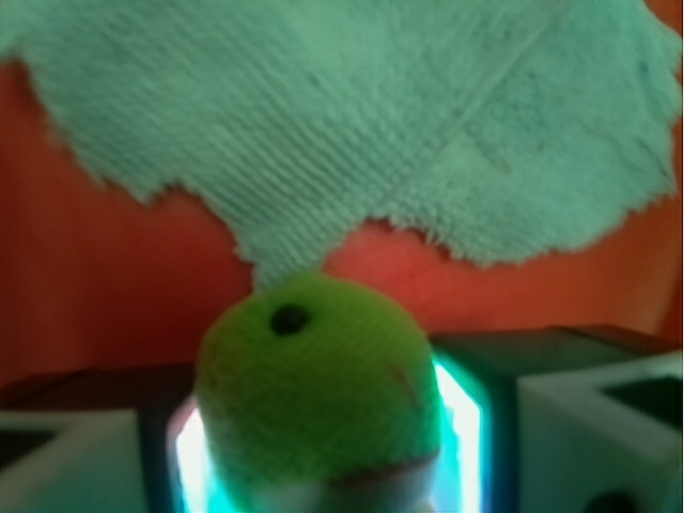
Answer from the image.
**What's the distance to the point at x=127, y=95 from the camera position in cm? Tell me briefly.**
The depth at the point at x=127, y=95 is 7.0 centimeters.

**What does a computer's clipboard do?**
It temporarily holds data you have copied or cut so that you can paste it elsewhere.

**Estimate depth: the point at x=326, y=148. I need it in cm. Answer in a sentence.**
In this image, the depth of the point at x=326, y=148 is roughly 7.7 centimeters.

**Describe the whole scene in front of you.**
A pale green, ribbed cloth with ragged edges lies across the top of a reddish-orange surface. Below it, a rounded, fuzzy green object with a dark spot is in the lower middle, with bright bluish-green light on both sides of it. Dark and grey parts, probably your gripper, show in the bottom corners, and the picture is a little blurry.

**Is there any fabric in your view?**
Yes, there is.

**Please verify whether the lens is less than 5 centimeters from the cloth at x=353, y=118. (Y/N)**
N

